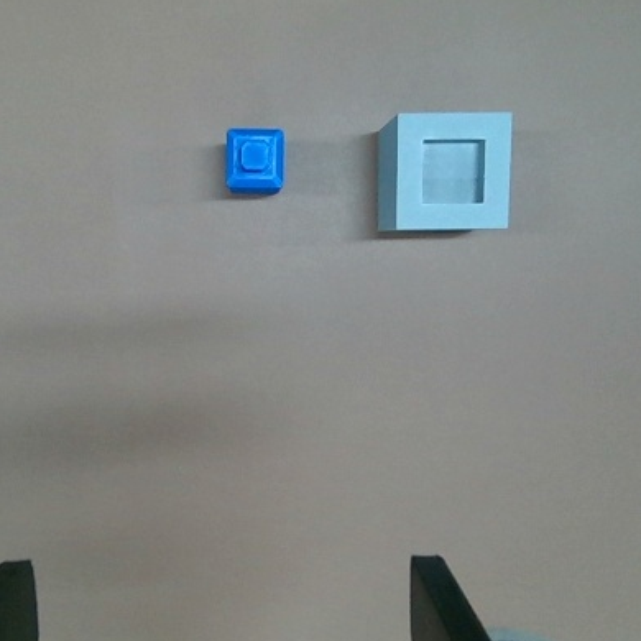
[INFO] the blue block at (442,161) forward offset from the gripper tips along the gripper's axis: 37.7 cm.
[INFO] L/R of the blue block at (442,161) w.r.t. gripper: Right.
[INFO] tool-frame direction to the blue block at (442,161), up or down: Up.
